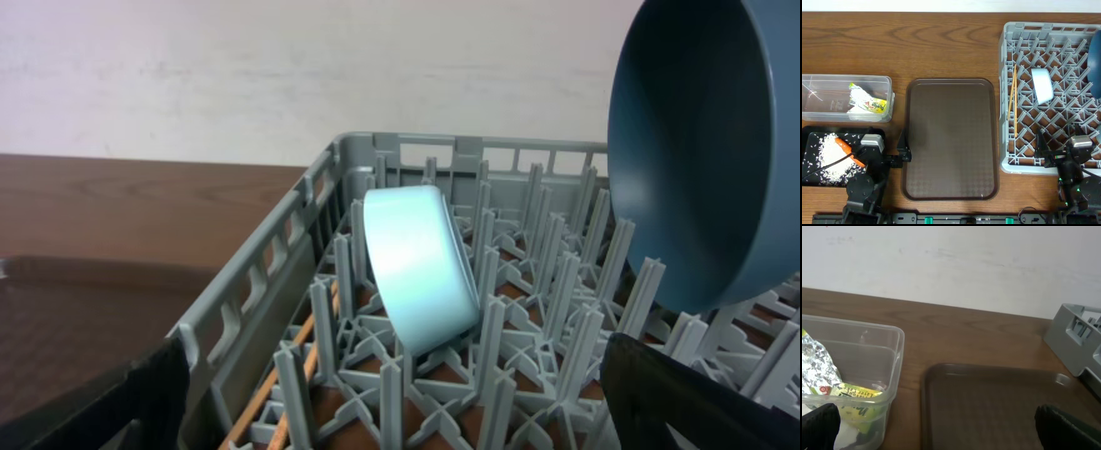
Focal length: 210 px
Q1. What's the approach-axis offset to the green-yellow wrapper at 816,374 from the fingertips?
A: 0.078 metres
B: 0.236 metres
C: 0.136 metres
D: 0.410 metres
A1. C

Q2. Figure out whether the green-yellow wrapper at 816,374 lies left or right of the hand.
A: left
B: right
A2. A

